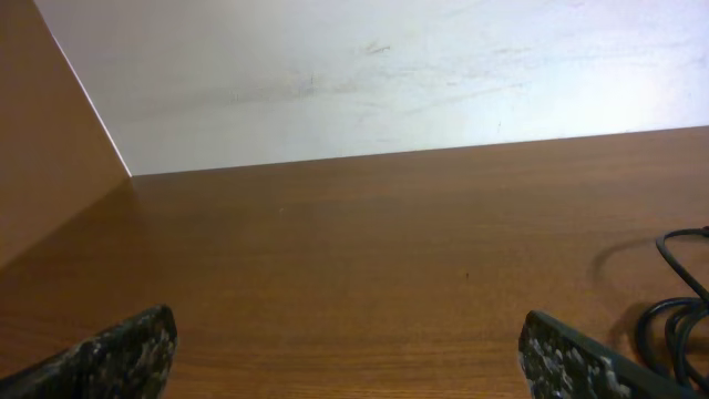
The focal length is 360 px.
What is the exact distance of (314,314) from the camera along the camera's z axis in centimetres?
33.2

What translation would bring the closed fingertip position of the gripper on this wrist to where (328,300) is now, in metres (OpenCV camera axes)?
(-0.025, 0.062, 0.248)

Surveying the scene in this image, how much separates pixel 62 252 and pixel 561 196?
0.667m

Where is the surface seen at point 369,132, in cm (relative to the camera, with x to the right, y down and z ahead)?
(2.4, -11.6, 61.5)

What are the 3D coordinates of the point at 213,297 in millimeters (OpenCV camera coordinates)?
(-147, 101, 371)

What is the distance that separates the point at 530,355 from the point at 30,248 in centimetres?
66.8

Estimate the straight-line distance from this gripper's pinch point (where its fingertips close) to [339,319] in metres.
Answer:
0.239

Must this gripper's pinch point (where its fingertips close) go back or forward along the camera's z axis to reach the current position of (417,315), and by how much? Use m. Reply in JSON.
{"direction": "forward", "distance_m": 0.218}

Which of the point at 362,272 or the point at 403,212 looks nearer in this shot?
the point at 362,272

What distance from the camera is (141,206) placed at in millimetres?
589

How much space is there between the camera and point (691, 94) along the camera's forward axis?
1.727 feet

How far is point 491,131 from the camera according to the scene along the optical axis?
59.0 centimetres

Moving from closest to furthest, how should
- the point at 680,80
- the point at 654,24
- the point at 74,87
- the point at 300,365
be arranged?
the point at 300,365 < the point at 654,24 < the point at 680,80 < the point at 74,87

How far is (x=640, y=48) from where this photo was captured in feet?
1.653

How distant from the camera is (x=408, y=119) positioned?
595 millimetres

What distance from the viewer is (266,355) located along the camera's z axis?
299 mm

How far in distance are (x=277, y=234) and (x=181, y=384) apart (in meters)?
0.204

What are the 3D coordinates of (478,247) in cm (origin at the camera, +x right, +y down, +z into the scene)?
(13.0, 5.0, 37.9)

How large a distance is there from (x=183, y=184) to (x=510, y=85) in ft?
1.879

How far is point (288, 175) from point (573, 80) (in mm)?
467

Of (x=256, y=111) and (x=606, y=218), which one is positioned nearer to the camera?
(x=606, y=218)

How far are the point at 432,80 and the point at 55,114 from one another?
1.997ft

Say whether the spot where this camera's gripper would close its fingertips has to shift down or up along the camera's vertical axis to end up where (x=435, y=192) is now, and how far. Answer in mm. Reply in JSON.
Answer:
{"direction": "up", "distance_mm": 45}

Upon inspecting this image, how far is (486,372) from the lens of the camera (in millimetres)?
258

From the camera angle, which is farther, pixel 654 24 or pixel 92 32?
pixel 92 32

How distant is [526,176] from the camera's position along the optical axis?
49.0cm

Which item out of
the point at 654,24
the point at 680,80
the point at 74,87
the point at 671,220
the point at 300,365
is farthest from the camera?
the point at 74,87
